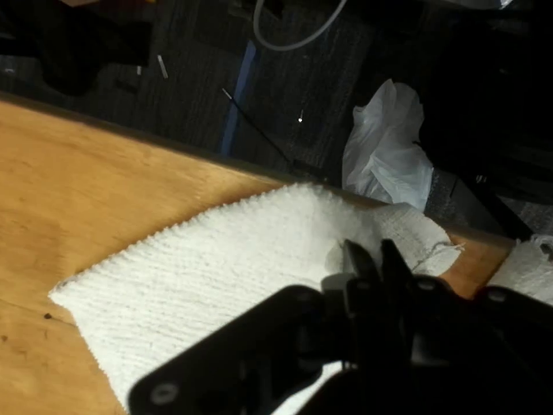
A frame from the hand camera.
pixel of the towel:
column 200, row 259
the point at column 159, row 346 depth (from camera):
0.28 metres
